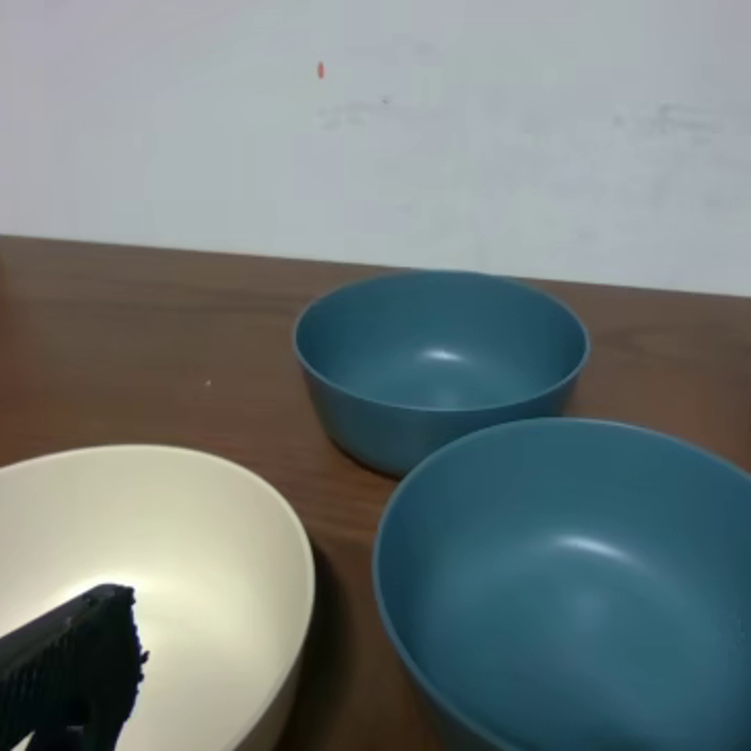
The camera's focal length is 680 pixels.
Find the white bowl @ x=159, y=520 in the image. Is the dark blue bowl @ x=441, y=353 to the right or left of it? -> Right
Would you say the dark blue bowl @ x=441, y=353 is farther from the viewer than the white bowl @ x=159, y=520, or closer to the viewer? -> Farther
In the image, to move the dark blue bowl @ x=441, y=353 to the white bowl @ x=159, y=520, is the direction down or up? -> Down
